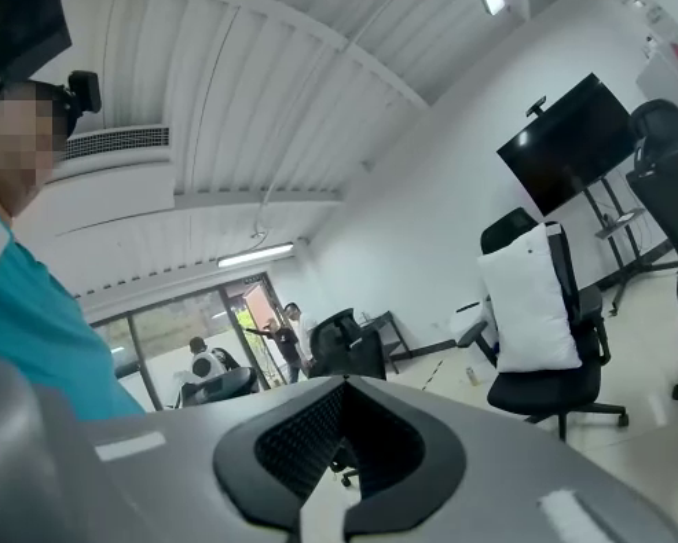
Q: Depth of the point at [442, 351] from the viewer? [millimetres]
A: It's about 2550 mm away.
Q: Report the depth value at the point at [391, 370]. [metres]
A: Roughly 2.772 m.
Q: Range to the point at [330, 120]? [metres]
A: 1.882 m, roughly.
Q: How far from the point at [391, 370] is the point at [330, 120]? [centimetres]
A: 324.3 cm
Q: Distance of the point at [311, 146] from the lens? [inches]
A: Looks like 83.2 in.
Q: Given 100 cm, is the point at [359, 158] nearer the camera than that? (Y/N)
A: N.
